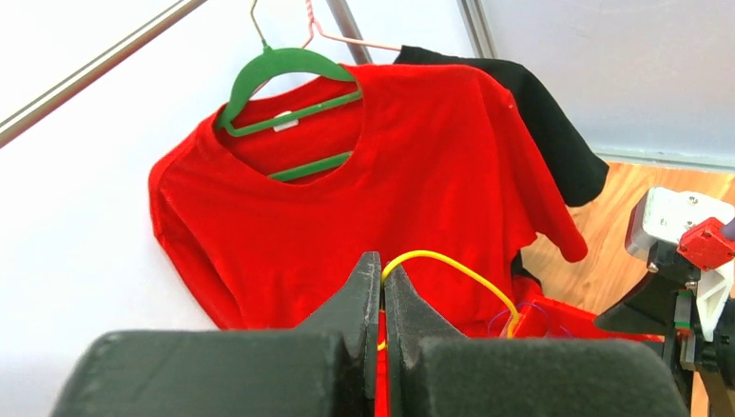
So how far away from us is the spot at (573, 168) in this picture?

45.7 cm

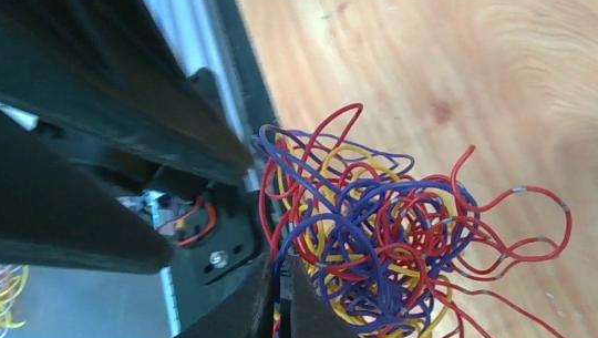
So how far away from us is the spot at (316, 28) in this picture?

39.4 cm

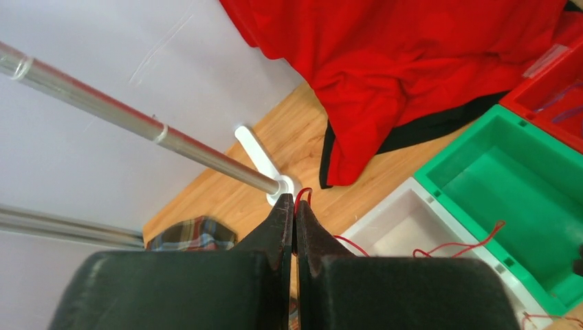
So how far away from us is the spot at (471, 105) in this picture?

38.8 cm

